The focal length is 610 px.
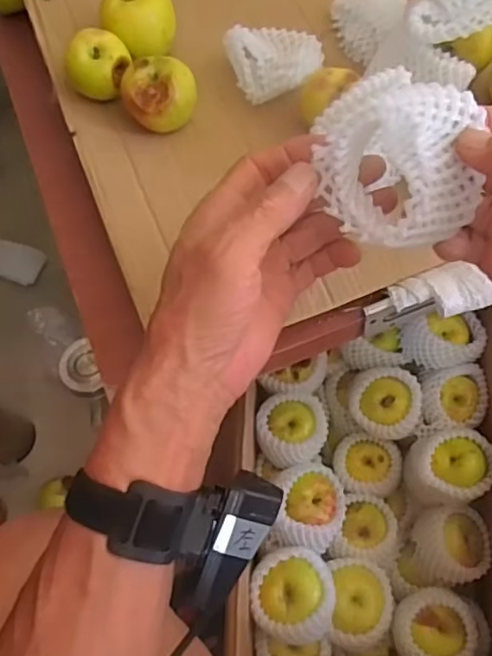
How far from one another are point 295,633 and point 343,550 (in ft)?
0.334

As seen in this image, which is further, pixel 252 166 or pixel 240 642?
pixel 240 642

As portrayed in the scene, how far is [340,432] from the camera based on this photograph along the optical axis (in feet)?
2.299

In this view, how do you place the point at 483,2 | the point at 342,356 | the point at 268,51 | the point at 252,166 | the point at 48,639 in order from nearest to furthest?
1. the point at 48,639
2. the point at 252,166
3. the point at 483,2
4. the point at 268,51
5. the point at 342,356

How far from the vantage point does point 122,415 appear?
0.973 feet

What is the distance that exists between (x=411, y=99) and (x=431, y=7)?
0.252 m

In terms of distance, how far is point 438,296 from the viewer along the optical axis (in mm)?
440

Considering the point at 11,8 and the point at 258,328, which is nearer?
the point at 258,328

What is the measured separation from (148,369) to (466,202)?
18.3cm

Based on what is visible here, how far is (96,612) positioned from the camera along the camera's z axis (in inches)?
11.38

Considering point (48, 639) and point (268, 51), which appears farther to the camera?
point (268, 51)

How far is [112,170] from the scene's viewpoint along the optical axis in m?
0.500

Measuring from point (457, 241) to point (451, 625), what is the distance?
0.447 m

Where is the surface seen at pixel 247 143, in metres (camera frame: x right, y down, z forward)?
(0.003, -0.160, 0.529)

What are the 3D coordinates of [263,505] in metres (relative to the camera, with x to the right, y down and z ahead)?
(0.010, 0.094, 0.321)

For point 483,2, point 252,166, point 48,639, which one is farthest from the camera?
point 483,2

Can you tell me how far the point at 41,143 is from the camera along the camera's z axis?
567 mm

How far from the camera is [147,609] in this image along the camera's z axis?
300 millimetres

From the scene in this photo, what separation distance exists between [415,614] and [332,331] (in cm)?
33.0

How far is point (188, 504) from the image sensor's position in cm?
30.8

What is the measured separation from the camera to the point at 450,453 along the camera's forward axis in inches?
23.76

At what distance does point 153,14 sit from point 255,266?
0.338m

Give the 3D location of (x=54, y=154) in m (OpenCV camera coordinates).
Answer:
(-0.171, -0.158, 0.566)
